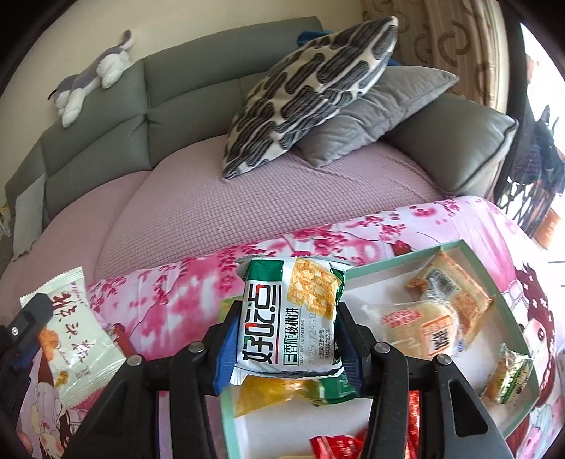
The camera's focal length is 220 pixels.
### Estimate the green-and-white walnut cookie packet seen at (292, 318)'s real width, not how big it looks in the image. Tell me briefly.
Around 1.8 inches across.

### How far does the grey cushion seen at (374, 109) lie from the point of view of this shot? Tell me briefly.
About 12.7 inches from the camera.

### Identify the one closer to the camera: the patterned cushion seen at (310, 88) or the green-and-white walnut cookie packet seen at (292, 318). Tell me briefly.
Pretty sure it's the green-and-white walnut cookie packet.

